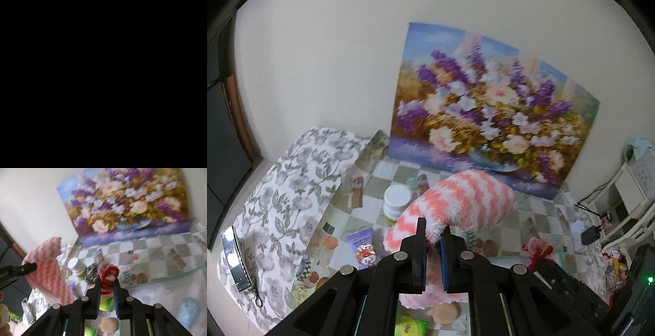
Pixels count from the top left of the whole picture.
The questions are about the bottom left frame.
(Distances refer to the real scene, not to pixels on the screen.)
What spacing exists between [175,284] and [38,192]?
86.6cm

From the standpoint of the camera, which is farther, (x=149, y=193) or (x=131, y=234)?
(x=131, y=234)

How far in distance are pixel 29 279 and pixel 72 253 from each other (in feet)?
1.36

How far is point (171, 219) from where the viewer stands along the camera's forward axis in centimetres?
31.6

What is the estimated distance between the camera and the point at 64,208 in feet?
1.65

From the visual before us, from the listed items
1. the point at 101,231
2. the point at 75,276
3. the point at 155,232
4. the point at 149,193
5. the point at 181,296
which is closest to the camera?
the point at 181,296

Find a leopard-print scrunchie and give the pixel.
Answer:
(92, 272)

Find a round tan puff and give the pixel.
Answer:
(108, 325)

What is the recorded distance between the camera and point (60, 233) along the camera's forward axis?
659mm

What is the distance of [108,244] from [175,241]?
1.067 ft

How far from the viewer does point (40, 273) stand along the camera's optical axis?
0.454 ft

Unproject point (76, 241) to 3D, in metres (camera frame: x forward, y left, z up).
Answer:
(0.593, 0.177, 0.067)

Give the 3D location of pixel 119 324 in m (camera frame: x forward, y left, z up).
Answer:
(0.212, -0.045, -0.210)

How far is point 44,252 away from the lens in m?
0.14

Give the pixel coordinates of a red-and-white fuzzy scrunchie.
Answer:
(109, 272)

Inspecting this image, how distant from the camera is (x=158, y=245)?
1.121 feet

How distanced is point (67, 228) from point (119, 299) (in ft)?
2.08

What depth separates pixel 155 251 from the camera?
0.33m

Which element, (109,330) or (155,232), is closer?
(109,330)

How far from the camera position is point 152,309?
2.44 inches
